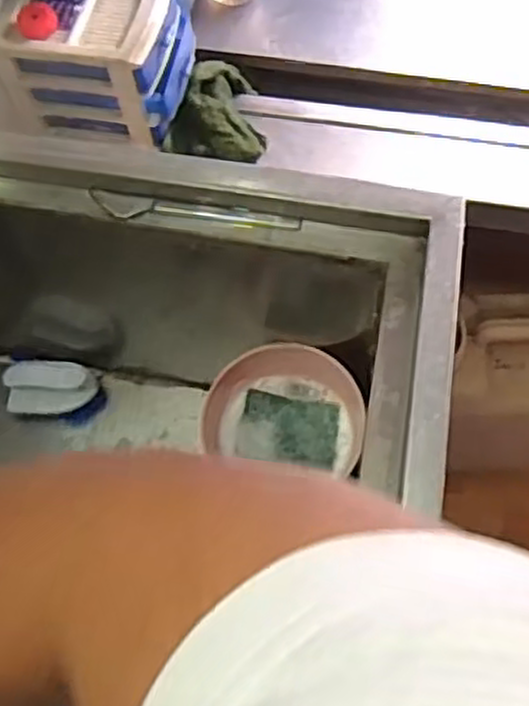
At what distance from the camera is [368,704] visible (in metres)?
0.158

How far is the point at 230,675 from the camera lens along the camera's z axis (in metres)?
0.181

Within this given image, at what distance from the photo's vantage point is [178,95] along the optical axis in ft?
2.705

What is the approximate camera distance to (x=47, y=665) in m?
0.232

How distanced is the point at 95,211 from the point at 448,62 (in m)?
0.561

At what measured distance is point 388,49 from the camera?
3.048 feet

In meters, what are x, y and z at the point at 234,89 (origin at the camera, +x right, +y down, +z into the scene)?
(-0.035, -0.312, 0.885)

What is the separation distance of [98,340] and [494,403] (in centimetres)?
49.9

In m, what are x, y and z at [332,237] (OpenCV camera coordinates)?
(0.052, -0.090, 0.588)

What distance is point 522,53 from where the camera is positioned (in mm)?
949

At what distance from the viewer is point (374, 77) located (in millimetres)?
947

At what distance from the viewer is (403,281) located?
567 millimetres

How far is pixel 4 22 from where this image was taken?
0.763m

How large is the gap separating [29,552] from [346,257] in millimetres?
394

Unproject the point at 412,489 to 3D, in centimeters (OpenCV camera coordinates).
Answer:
(9.1, 7.7, 49.5)
